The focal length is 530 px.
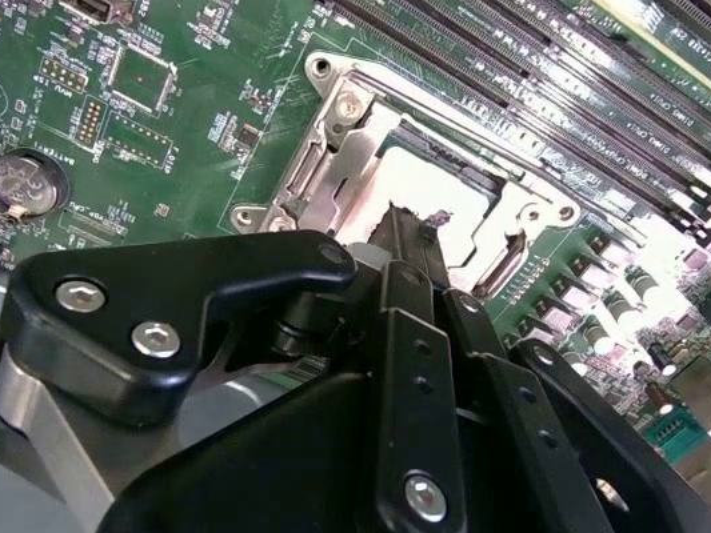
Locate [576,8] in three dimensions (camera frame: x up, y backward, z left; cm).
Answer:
(7.2, -14.6, -6.2)

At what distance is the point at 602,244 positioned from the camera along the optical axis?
7.08 inches

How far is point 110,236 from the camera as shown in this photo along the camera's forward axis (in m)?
0.185

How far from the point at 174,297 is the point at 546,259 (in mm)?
144

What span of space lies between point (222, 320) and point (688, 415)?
214mm

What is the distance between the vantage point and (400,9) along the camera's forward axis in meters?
0.147

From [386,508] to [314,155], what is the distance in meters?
0.121

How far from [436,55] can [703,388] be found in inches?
6.47

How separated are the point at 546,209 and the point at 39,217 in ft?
0.557

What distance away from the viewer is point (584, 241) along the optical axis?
18.4 cm

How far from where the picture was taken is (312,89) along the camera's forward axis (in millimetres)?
160

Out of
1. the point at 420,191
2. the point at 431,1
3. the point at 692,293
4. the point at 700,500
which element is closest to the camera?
the point at 700,500

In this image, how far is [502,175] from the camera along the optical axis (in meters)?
0.169

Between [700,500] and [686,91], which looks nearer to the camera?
[700,500]

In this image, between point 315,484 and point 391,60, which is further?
point 391,60

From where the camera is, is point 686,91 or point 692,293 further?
point 692,293

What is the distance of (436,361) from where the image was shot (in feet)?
0.295

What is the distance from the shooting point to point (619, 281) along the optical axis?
0.629ft

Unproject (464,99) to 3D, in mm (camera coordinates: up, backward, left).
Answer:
(50, -159, -33)

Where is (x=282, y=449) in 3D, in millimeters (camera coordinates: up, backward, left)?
(-24, -70, 10)

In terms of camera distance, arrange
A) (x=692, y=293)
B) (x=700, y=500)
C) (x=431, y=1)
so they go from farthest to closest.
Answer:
1. (x=692, y=293)
2. (x=431, y=1)
3. (x=700, y=500)

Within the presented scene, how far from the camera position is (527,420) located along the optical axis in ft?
0.277
